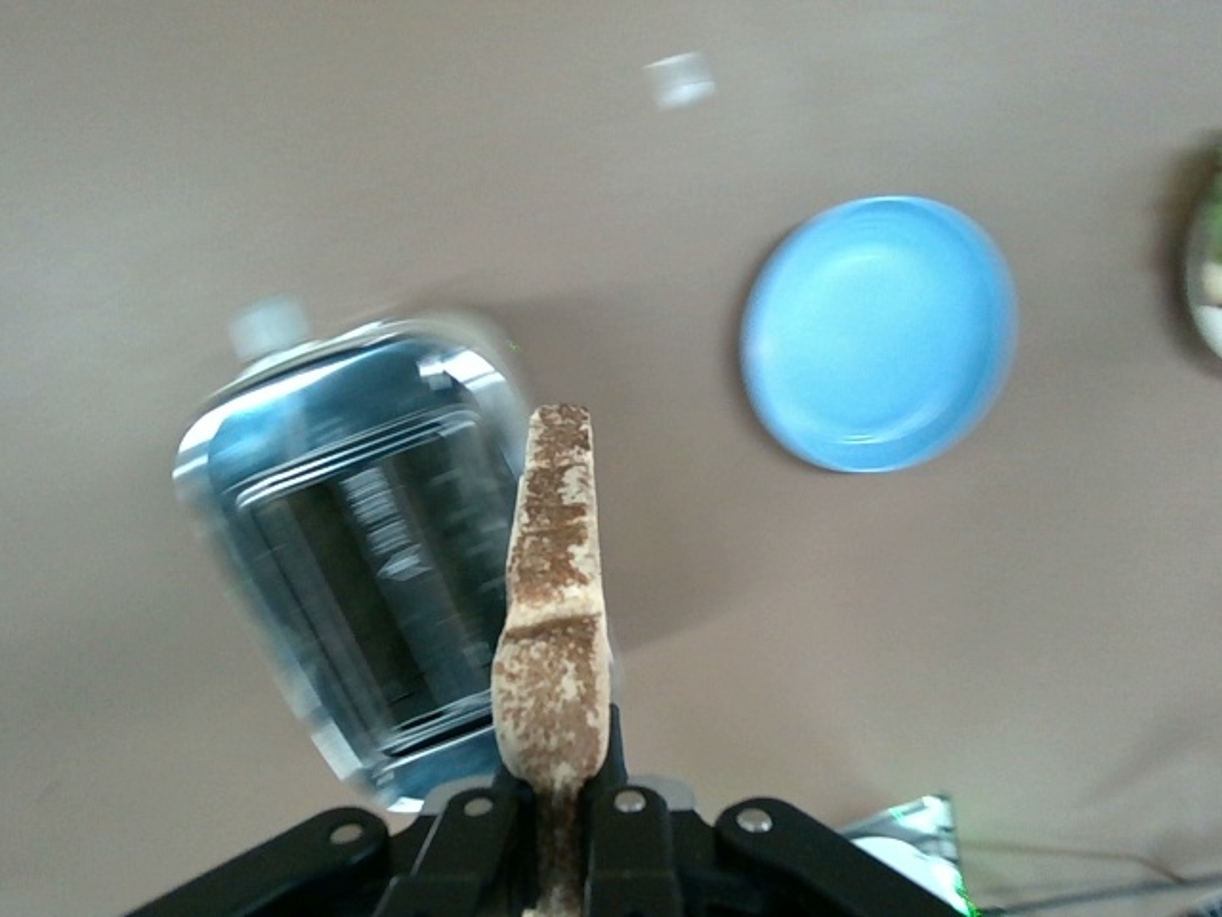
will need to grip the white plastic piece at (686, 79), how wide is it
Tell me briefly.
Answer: I'd put it at 4.1 cm.
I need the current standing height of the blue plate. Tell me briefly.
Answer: Its top is 2.0 cm up.
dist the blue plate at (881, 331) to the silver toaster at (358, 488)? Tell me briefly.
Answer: Just about 39.4 cm.
